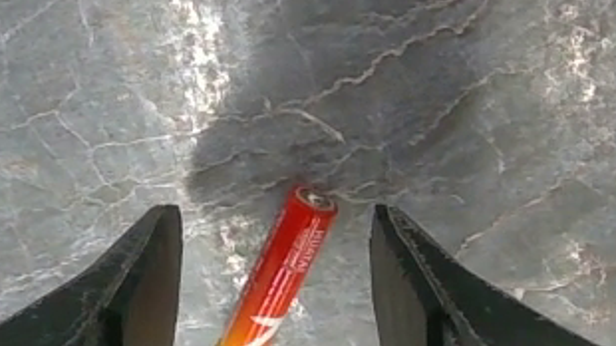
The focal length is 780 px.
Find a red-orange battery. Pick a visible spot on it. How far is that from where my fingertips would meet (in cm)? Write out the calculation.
Where the fingertips would meet: pixel (272, 228), depth ≈ 14.9 cm
Red-orange battery: pixel (295, 241), depth ≈ 15.5 cm
Ahead = object depth − fingertip depth = 15.5 − 14.9 = 0.6 cm
Right of the fingertips ≈ 0.4 cm
Down from the fingertips ≈ 0.3 cm
Distance = √(ahead² + right² + down²) = √(0.6² + 0.4² + 0.3²) = 0.8 cm
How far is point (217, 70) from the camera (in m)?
0.152
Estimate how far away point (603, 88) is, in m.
0.142
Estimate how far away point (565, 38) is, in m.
0.140
